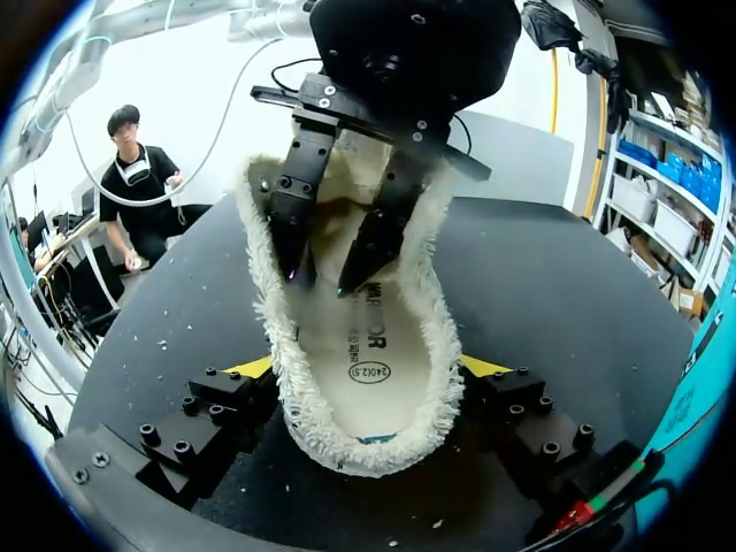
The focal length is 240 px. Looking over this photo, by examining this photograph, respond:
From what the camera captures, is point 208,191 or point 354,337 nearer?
point 354,337

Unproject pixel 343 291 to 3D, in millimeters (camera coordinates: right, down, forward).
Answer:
(-15, 10, 137)

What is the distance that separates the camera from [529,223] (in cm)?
28.3

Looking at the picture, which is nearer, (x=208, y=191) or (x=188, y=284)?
(x=188, y=284)

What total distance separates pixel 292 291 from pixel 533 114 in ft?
6.60

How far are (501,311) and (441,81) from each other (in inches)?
5.81

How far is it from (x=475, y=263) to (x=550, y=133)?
330 mm

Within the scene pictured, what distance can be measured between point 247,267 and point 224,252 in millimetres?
53

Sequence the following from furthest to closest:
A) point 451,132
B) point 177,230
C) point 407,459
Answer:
point 177,230 > point 451,132 > point 407,459

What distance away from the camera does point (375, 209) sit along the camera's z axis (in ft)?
0.41

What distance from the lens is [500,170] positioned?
1.093 ft

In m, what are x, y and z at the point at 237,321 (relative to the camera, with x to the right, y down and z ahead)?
(-0.089, 0.032, 0.146)

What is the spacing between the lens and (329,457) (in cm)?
6.0

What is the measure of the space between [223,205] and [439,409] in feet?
1.45

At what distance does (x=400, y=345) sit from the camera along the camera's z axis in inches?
4.16

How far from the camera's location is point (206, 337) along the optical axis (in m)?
0.13

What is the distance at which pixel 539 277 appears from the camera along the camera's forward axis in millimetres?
183

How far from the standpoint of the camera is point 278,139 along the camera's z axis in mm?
1265

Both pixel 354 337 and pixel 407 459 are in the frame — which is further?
pixel 354 337

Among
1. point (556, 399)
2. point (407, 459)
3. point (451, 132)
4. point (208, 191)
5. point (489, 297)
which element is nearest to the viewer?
point (407, 459)

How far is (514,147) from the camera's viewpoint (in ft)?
1.00

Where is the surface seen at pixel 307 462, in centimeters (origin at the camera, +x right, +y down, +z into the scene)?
(-2.6, 8.1, 7.8)

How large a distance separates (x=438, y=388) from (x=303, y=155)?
0.404 feet
